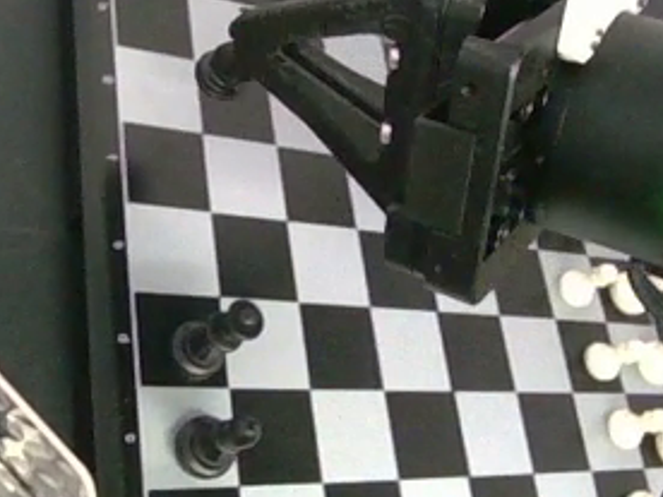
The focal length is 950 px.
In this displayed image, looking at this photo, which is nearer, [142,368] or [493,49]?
[493,49]

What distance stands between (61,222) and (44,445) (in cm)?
9.7

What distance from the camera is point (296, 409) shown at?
1.052 ft

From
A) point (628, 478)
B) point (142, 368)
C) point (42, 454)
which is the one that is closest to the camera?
point (42, 454)

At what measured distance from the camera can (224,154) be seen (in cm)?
34.4

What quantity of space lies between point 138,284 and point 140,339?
19 mm

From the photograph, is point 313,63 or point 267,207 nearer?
point 313,63

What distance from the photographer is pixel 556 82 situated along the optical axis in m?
0.222

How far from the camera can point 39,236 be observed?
12.15 inches

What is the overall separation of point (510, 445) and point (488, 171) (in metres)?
0.188

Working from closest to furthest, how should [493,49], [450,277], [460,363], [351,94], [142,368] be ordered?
[493,49]
[450,277]
[351,94]
[142,368]
[460,363]

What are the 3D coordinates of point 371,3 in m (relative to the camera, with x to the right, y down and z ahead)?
(0.010, -0.062, 0.238)

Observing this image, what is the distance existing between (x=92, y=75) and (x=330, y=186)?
0.330ft

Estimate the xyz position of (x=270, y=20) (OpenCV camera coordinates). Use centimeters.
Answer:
(-1.8, -6.5, 26.8)

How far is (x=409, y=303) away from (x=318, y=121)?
119 millimetres

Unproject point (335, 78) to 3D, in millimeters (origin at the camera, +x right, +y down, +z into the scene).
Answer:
(1, -50, 275)

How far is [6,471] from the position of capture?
0.269 metres

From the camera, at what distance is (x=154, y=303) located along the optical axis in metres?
0.305

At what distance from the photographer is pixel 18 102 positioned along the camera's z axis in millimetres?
322

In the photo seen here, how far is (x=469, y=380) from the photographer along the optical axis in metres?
0.369

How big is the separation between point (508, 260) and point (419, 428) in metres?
0.123

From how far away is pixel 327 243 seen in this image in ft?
1.166
